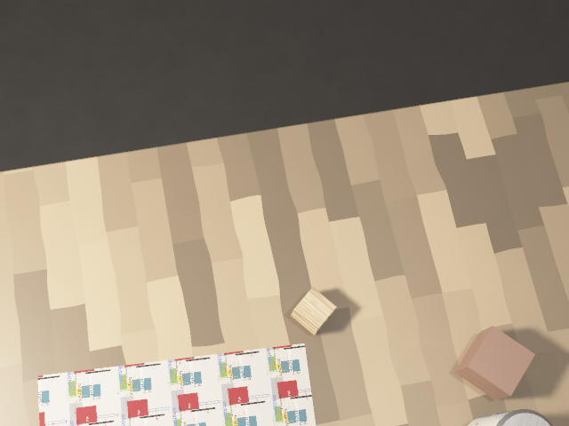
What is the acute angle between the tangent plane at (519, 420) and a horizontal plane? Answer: 0°.
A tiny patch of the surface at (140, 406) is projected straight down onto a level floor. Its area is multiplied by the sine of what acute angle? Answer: 90°.
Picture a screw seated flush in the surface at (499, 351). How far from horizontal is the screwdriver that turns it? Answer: 90°.
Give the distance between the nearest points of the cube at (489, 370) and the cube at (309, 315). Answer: 152 mm.
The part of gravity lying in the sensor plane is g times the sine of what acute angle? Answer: 18°.
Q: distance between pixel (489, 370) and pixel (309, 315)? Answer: 201 mm.
